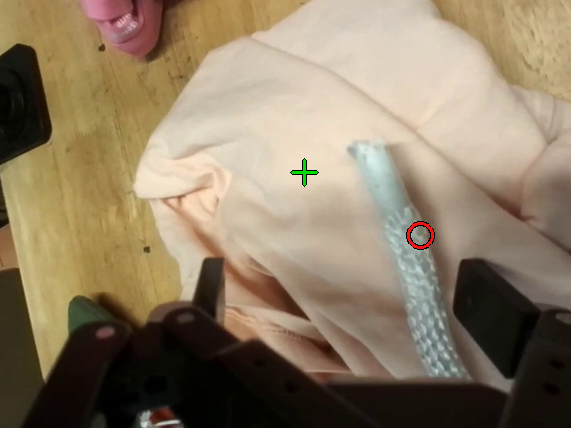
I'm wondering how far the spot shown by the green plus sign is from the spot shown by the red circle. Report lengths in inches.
~2.1 in
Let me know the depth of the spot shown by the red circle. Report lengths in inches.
~6.2 in
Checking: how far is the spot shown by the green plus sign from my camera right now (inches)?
~7.3 in
